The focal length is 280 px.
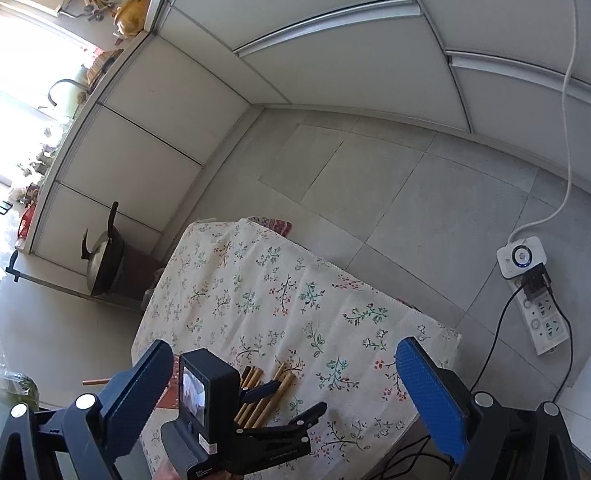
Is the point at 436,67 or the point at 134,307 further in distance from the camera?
the point at 134,307

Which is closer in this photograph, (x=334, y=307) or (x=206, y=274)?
(x=334, y=307)

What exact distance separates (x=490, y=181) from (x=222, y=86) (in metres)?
1.193

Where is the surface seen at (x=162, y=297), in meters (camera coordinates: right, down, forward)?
(-0.339, 0.140, 0.637)

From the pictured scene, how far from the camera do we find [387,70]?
0.494 meters

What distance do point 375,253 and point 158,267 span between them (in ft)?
3.211

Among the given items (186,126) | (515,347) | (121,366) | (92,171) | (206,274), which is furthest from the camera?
(186,126)

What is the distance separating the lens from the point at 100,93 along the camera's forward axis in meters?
0.858

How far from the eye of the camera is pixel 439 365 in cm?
22.6

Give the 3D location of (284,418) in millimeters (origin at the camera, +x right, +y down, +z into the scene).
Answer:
(-12, 229, 304)

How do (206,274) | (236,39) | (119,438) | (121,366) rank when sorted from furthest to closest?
1. (121,366)
2. (236,39)
3. (206,274)
4. (119,438)

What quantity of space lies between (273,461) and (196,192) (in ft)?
4.380

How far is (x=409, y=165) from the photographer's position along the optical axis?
2.175 ft

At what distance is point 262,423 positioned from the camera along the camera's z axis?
0.320 m

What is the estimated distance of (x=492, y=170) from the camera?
506 millimetres

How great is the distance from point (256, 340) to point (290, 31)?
682mm

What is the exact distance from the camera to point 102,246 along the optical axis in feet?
3.116

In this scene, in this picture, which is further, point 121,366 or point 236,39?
point 121,366

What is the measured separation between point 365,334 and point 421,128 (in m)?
0.642

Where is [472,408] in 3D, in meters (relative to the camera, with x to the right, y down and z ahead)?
(0.054, 0.049, 0.060)

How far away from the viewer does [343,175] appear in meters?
0.799

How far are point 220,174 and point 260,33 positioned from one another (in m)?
0.831

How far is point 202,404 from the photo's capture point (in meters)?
0.193
